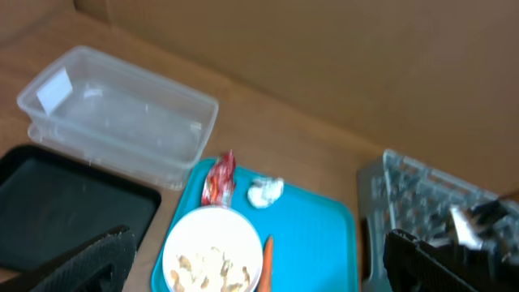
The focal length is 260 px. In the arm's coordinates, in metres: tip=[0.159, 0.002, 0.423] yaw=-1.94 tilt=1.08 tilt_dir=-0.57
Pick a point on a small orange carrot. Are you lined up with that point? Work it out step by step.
Small orange carrot: pixel (265, 280)
Spot straight below the gripper: below the picture
Offset right in the picture ~ 0.173 m
Offset up in the picture ~ 0.040 m
Picture right, in the arm's axes = (cos(yaw), sin(yaw)) = (cos(-1.94), sin(-1.94)) = (-0.361, -0.933)
Picture up, in the arm's axes = (-sin(yaw), cos(yaw)) = (0.933, -0.361)
Move = offset right * picture right + offset up * picture up = 0.173 * (-0.361, -0.933) + 0.040 * (0.933, -0.361) = (-0.025, -0.176) m
New position = tip + move = (0.159, 0.002) + (-0.025, -0.176) = (0.134, -0.174) m
Length of the move = sqrt((-0.025)**2 + (-0.176)**2) = 0.178 m
Lined up (within 0.02 m)? 0.178 >= 0.02, so no
